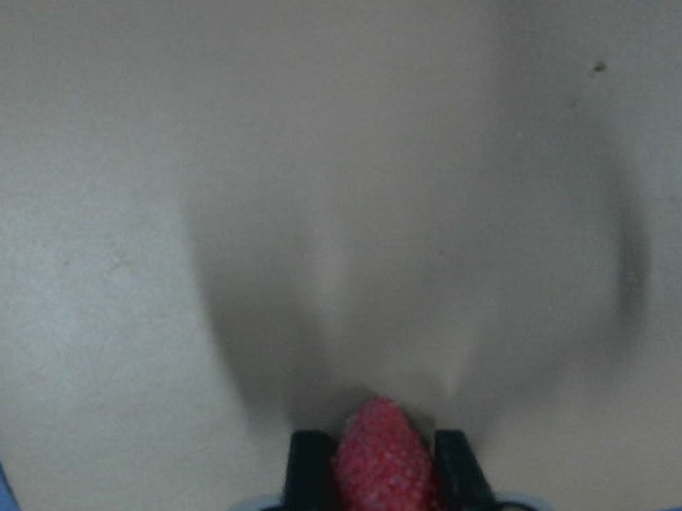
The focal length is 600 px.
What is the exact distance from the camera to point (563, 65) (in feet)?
0.427

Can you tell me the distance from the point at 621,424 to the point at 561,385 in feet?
0.074

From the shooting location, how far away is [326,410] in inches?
5.92

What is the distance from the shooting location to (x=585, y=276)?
0.147 meters

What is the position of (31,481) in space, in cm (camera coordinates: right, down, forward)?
(-7.6, 5.6, 14.8)

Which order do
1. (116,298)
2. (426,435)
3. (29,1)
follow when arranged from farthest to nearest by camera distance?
(426,435), (116,298), (29,1)

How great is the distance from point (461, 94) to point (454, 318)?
53mm

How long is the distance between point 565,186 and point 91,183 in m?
0.105

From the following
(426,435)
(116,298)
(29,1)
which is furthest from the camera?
(426,435)

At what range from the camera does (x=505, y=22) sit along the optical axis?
0.126 meters

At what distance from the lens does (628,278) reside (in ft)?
0.488

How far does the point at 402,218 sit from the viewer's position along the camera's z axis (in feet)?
0.449

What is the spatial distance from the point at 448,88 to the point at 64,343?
0.103 meters

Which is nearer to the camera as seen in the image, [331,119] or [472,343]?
[331,119]

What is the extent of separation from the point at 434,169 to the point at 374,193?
0.56 inches

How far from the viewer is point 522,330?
15.0 centimetres

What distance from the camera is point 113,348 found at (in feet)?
0.455

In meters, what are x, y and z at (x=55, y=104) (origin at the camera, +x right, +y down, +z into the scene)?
(-0.058, -0.031, 0.120)

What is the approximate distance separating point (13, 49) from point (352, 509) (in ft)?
0.386

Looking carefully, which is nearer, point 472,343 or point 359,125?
point 359,125

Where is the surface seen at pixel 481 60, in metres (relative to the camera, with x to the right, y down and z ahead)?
(0.030, -0.041, 0.128)

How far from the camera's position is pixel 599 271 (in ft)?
0.482

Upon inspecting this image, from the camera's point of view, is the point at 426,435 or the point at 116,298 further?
the point at 426,435
